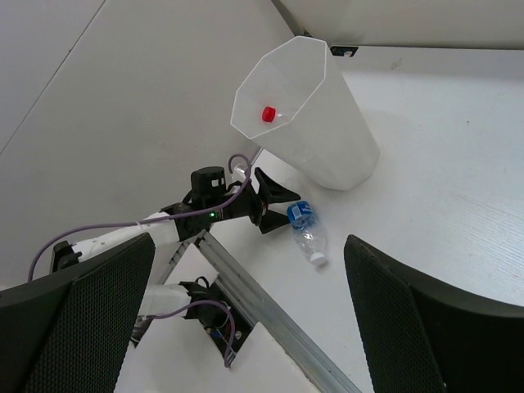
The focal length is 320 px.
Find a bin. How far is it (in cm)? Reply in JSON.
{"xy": [327, 123], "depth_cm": 55.5}
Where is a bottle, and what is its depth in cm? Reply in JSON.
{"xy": [309, 231], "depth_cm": 73.1}
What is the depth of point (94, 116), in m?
0.756
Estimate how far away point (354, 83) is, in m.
0.862
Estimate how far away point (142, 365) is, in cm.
94.7
